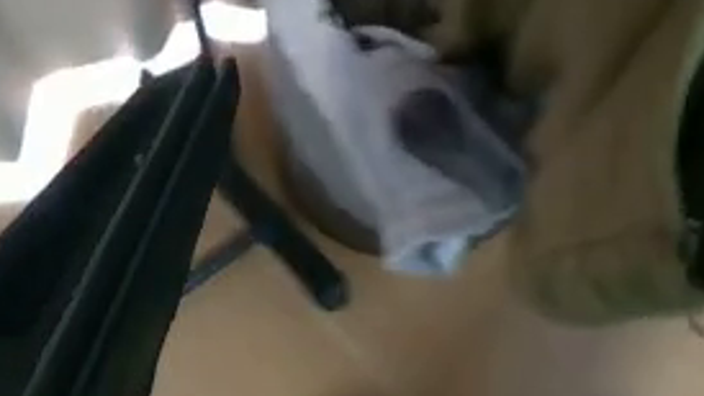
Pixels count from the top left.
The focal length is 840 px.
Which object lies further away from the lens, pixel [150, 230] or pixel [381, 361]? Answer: pixel [381, 361]
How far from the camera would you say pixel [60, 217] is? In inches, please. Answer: approximately 6.7 inches
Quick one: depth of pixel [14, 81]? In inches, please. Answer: approximately 39.2 inches
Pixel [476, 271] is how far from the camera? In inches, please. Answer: approximately 39.1 inches
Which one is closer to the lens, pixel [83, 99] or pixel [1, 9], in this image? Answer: pixel [1, 9]
